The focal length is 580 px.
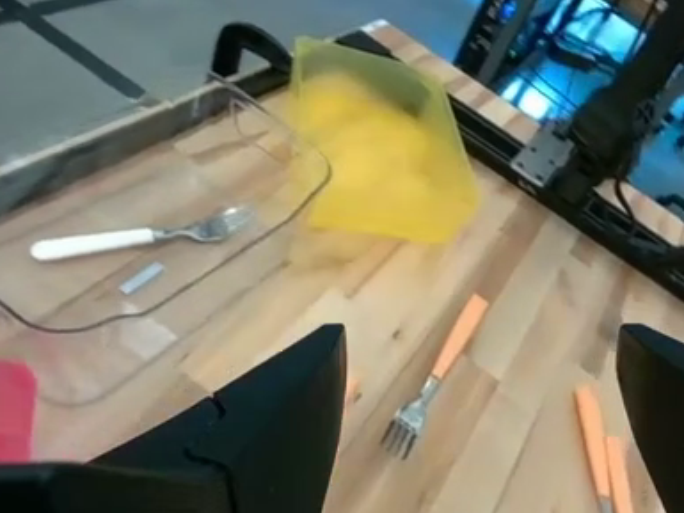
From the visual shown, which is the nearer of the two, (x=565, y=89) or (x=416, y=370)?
(x=416, y=370)

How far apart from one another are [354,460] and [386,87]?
0.496 m

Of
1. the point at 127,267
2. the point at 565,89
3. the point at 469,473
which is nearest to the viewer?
the point at 469,473

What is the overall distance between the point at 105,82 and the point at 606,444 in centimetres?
187.1

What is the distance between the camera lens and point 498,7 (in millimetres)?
2542

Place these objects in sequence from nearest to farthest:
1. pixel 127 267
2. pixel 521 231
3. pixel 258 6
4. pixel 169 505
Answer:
pixel 169 505 → pixel 127 267 → pixel 521 231 → pixel 258 6

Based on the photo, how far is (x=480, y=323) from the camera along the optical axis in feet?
1.831

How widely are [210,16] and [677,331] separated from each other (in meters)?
2.213

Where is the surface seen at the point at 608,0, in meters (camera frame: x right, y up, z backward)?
(0.839, 0.811, -1.699)

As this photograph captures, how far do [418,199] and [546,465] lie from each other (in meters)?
0.271

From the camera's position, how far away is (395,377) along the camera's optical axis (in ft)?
1.610

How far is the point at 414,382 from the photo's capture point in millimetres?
493

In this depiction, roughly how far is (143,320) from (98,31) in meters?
1.931

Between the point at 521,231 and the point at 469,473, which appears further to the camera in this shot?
the point at 521,231

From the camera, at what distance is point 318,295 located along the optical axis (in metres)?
0.527

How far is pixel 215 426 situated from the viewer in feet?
0.228

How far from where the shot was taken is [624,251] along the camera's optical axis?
69.7cm

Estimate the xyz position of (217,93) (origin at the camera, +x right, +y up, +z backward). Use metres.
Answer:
(-0.131, 0.177, -0.645)

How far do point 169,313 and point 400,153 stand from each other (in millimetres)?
349

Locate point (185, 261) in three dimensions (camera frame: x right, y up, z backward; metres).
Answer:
(-0.129, -0.004, -0.510)

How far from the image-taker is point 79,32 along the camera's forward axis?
204.7 centimetres

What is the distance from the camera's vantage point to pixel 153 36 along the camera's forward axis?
216.1cm

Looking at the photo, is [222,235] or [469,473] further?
[222,235]
